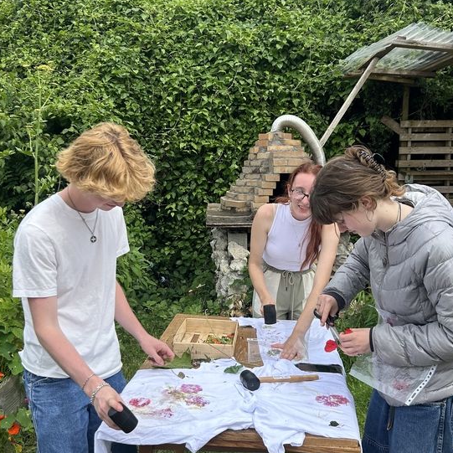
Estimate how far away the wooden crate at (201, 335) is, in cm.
270.5
